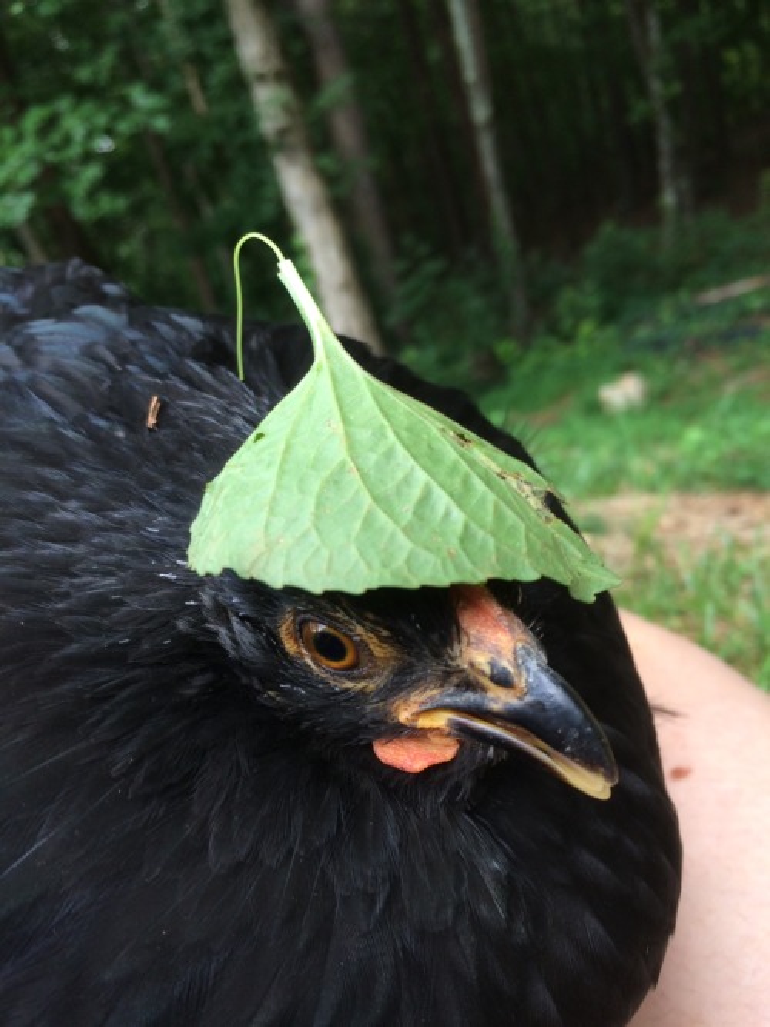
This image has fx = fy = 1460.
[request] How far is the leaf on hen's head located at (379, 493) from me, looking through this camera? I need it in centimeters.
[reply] About 23.6 cm from the camera.
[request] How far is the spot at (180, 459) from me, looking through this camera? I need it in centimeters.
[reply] About 29.8 cm from the camera.
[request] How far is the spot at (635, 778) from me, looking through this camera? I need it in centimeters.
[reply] About 32.4 cm from the camera.
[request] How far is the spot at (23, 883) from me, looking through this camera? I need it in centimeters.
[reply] About 27.3 cm from the camera.
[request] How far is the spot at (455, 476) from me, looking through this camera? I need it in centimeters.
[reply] About 24.1 cm from the camera.
